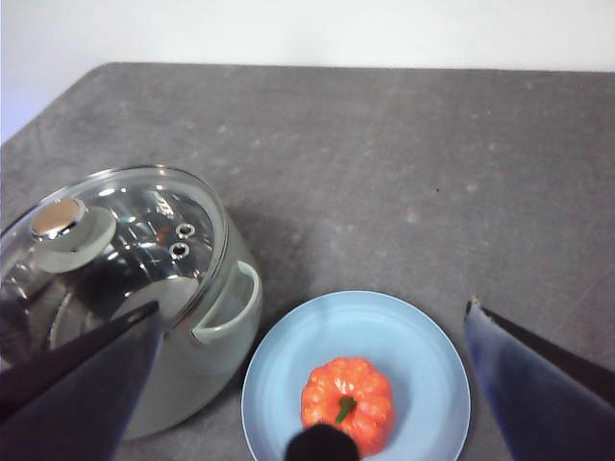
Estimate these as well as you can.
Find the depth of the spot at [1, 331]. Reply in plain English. The spot at [1, 331] has a depth from the camera of 0.378 m.
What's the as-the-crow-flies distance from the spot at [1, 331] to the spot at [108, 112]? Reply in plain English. As the crow flies, the spot at [1, 331] to the spot at [108, 112] is 0.552 m.
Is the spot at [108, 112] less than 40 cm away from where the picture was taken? no
